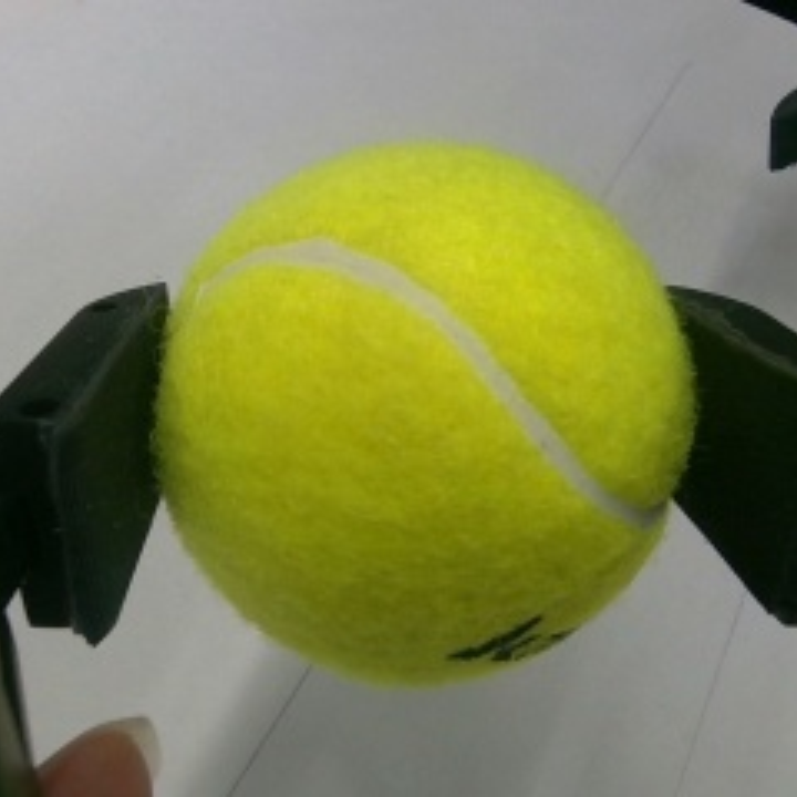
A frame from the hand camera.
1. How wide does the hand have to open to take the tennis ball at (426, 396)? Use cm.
approx. 7 cm
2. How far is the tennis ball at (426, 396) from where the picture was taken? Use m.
approx. 0.08 m
